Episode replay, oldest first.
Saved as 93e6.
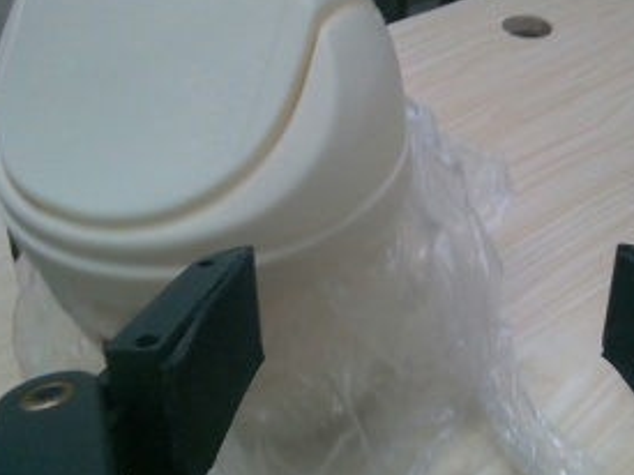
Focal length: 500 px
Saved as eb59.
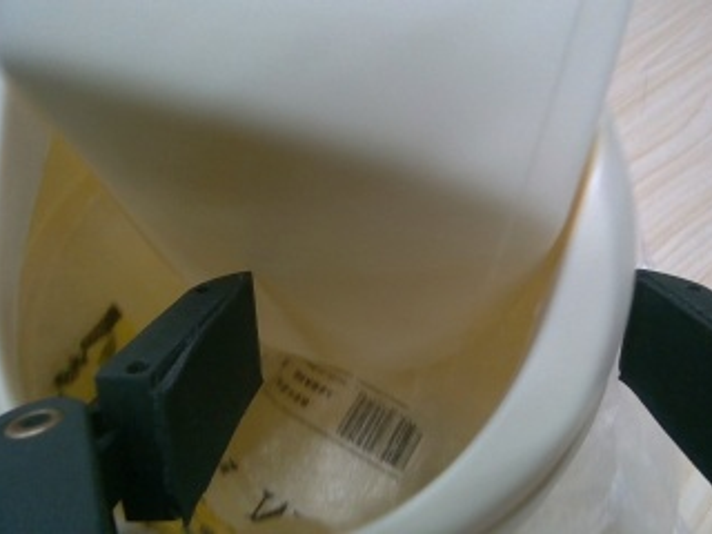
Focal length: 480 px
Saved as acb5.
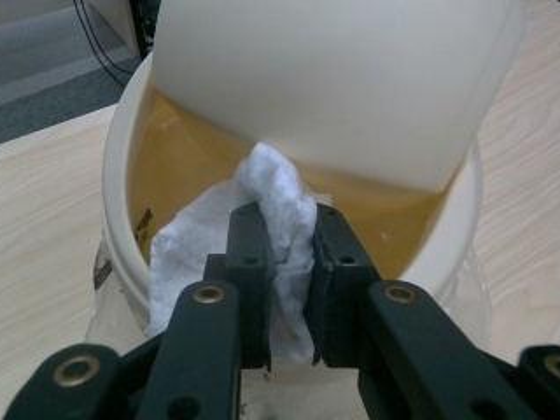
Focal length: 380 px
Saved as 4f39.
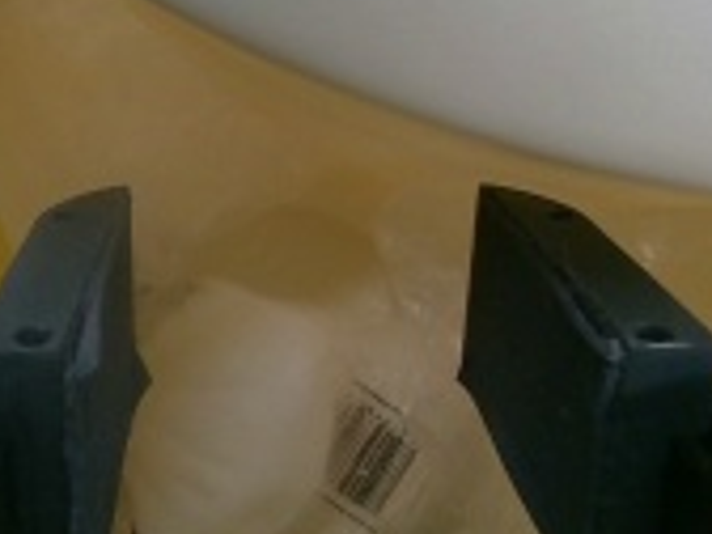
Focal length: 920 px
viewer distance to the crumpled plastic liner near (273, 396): 23.4 cm
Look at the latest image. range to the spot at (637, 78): 6.3 cm
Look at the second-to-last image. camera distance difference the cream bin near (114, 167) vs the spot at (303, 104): 2.7 cm
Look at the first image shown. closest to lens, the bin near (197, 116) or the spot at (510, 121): the bin near (197, 116)
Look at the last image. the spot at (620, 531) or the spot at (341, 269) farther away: the spot at (341, 269)
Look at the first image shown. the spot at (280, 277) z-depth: 13.8 cm
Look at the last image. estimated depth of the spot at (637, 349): 7.6 cm
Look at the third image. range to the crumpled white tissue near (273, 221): 9.1 cm
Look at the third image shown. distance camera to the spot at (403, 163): 9.5 cm
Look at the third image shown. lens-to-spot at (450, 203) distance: 10.6 cm
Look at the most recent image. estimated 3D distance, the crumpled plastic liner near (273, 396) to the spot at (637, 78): 18.1 cm
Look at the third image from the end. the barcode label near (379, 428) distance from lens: 21.3 cm
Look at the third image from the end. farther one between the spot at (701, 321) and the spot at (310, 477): the spot at (310, 477)
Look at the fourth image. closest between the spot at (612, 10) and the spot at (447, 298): the spot at (612, 10)
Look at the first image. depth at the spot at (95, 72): 14.7 cm
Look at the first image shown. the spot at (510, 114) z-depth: 38.2 cm
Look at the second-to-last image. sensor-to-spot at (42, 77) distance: 139.1 cm
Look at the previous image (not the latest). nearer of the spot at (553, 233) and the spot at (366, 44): the spot at (366, 44)
